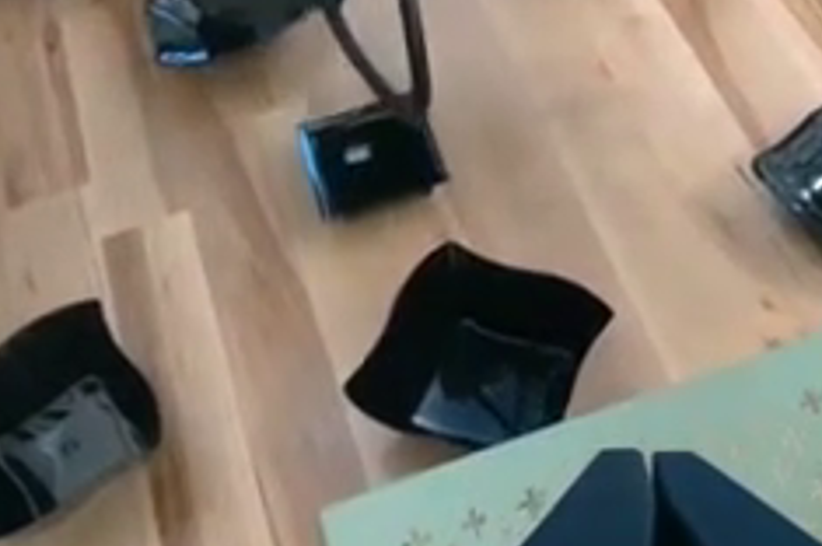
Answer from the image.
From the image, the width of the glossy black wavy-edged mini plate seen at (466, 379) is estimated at 81 mm.
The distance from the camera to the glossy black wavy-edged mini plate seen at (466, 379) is 456 mm.
